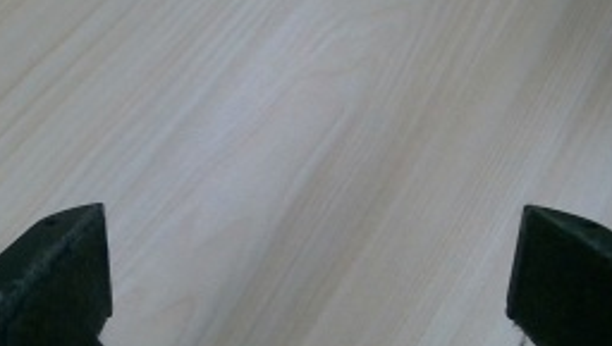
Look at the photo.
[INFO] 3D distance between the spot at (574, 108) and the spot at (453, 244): 97 millimetres
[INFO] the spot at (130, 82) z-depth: 249 millimetres
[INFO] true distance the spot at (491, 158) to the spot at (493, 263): 50 millimetres
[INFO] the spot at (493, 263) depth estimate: 232 millimetres
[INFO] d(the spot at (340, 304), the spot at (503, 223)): 83 millimetres
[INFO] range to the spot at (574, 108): 265 millimetres
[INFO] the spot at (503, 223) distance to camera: 240 millimetres
